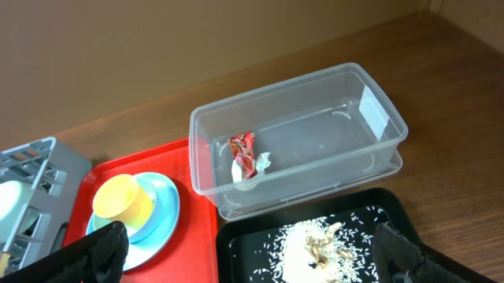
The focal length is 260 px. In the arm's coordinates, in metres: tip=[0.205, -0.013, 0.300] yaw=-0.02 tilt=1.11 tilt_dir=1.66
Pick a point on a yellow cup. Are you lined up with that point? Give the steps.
Yellow cup: at (123, 203)
Where the gripper would land, going straight down: below the picture
Offset right in the picture ≈ -0.255 m
Offset up in the picture ≈ 0.137 m
Picture right, in the arm's axes = (cos(yaw), sin(yaw)) = (cos(-0.02), sin(-0.02)) = (1.000, -0.020)
Picture up, in the arm's axes = (-sin(yaw), cos(yaw)) = (0.020, 1.000)
Move = offset right · picture right + offset up · picture up = -0.255 · (1.000, -0.020) + 0.137 · (0.020, 1.000) = (-0.252, 0.142) m
Goal = tip + move = (0.205, -0.013) + (-0.252, 0.142) = (-0.047, 0.129) m
Length of the move = √((-0.252)² + 0.142²) = 0.289 m
Lined up (within 0.02 m)? 0.289 ≥ 0.02, so no
